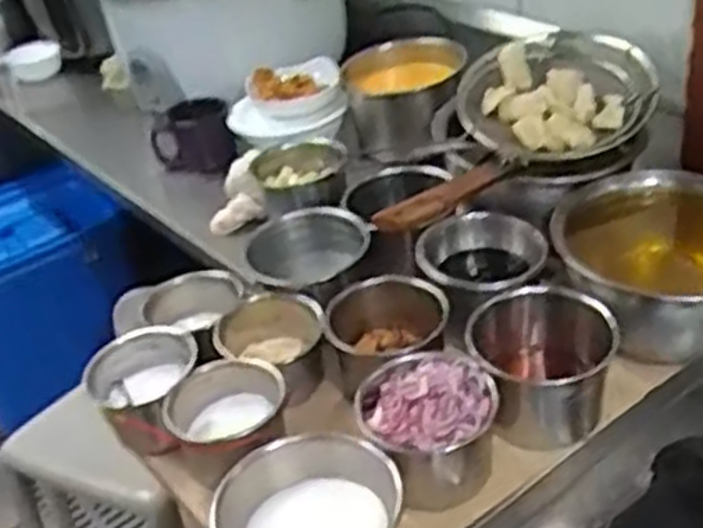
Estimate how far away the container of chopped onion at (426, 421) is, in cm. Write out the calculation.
Endpoints: (429, 350), (429, 510)
Physical span ≈ 16.2 cm
Apparent span = 510 − 350 = 160 px
Focal length ≈ 900 px
Distance from the camera = focal length × physical span ÷ apparent span = 900 × 16.2 ÷ 160 = 91.1 cm
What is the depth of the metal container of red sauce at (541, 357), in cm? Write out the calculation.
Endpoints: (541, 284), (541, 450)
Physical span ≈ 17.8 cm
Apparent span = 450 − 284 = 166 px
Distance from the camera = focal length × physical span ÷ apparent span = 900 × 17.8 ÷ 166 = 96.5 cm
